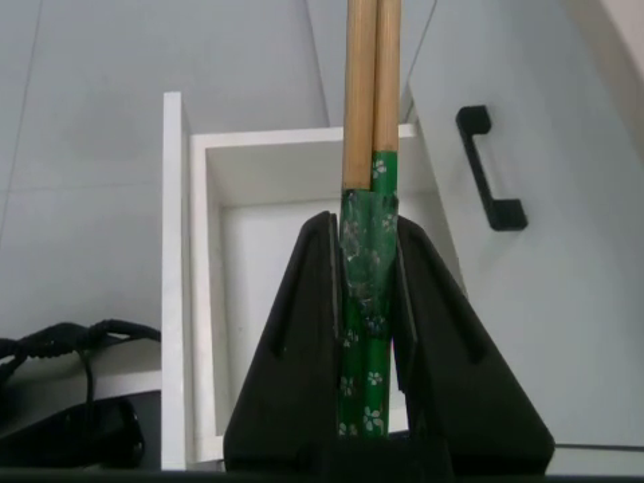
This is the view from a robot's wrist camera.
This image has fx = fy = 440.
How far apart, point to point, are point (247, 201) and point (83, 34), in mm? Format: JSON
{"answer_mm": 962}
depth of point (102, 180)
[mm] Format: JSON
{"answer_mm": 1017}
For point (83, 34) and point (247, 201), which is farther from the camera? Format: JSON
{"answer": "point (83, 34)"}
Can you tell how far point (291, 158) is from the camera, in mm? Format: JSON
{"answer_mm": 517}
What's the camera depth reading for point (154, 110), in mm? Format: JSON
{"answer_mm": 1096}
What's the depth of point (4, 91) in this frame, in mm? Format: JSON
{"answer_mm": 1113}
